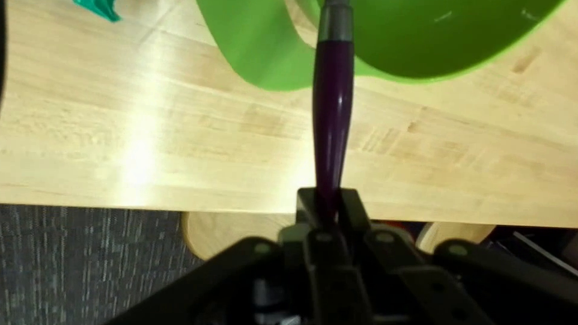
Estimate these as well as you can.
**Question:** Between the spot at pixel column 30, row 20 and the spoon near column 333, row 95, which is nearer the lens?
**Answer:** the spoon near column 333, row 95

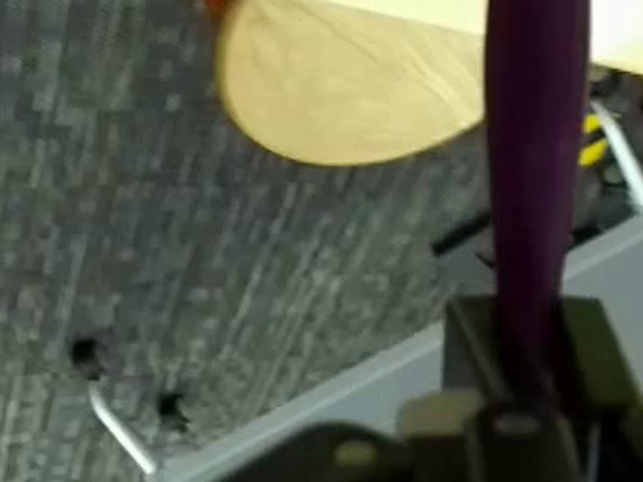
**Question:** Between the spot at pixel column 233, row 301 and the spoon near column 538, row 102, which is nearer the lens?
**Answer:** the spoon near column 538, row 102

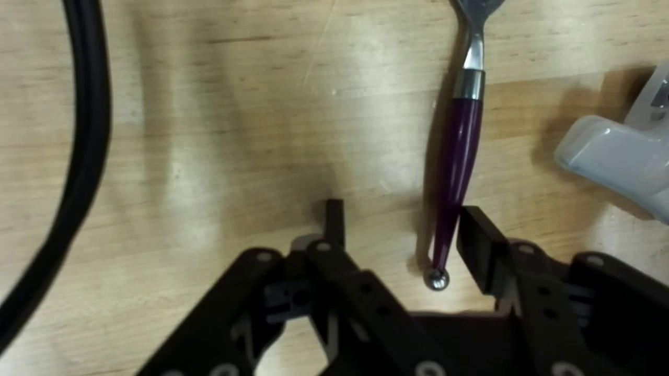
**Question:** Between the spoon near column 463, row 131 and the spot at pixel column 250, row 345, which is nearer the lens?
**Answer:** the spot at pixel column 250, row 345

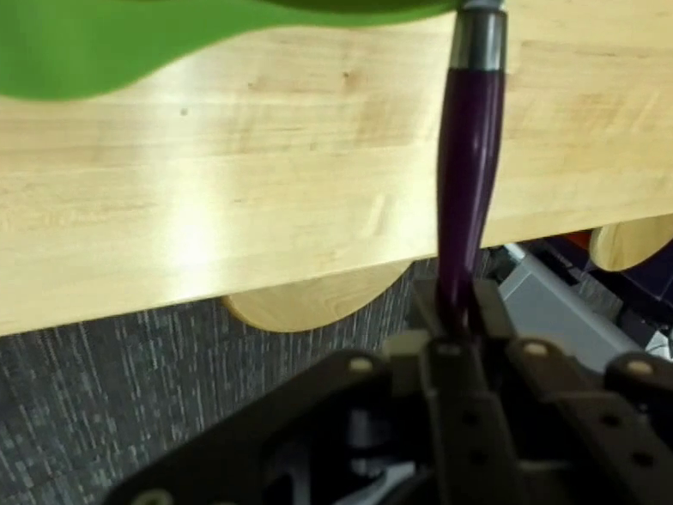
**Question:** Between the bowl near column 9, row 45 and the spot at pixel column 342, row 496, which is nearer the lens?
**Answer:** the spot at pixel column 342, row 496

